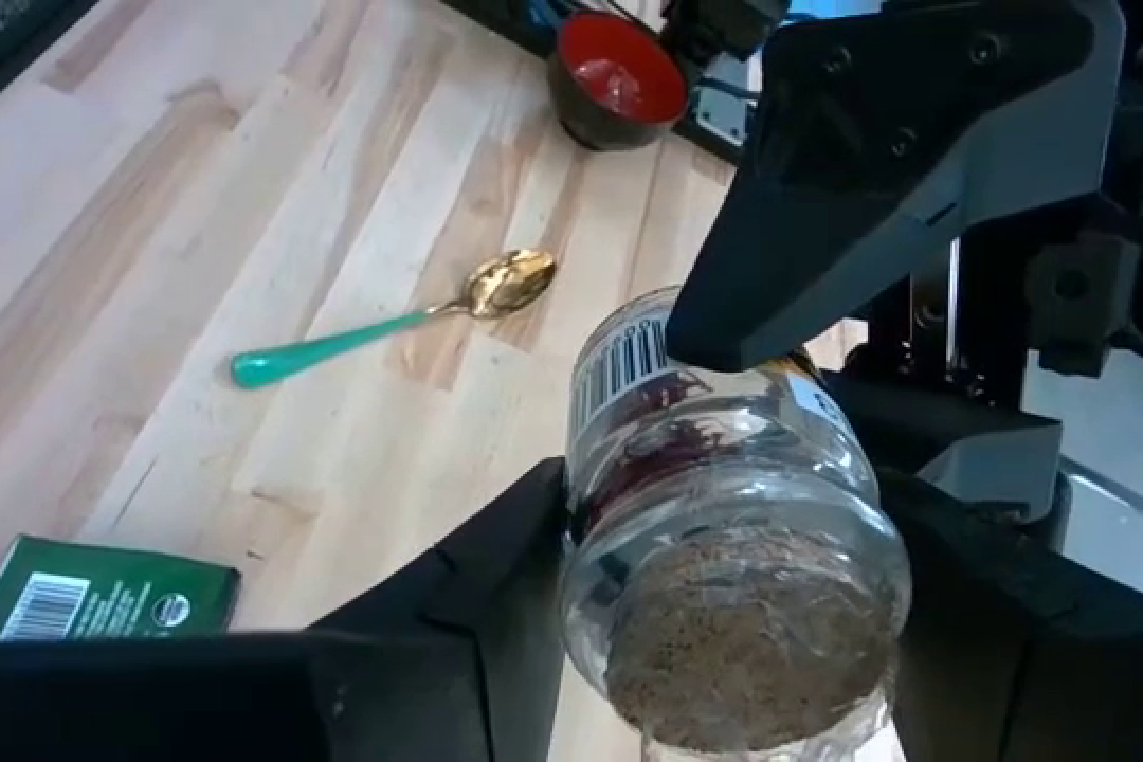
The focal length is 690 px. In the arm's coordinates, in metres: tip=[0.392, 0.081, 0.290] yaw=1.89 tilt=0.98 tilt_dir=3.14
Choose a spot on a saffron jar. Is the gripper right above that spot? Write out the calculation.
Saffron jar: pixel (720, 528)
Spot straight below the gripper: (722, 494)
Gap right in the picture ≈ -0.019 m
Gap up in the picture ≈ -0.018 m
Picture right, in the arm's axes = (cos(yaw), sin(yaw)) = (cos(1.89), sin(1.89)) = (-0.314, 0.949)
Picture up, in the arm's axes = (-sin(yaw), cos(yaw)) = (-0.949, -0.314)
Move = gap right * picture right + gap up * picture up = -0.019 * (-0.314, 0.949) + (-0.018) * (-0.949, -0.314) = (0.023, -0.012) m
New position = tip + move = (0.392, 0.081) + (0.023, -0.012) = (0.415, 0.069) m
Length of the move = sqrt(0.023^2 + (-0.012)^2) = 0.026 m
Lined up (within 0.02 m)? 0.026 >= 0.02, so no
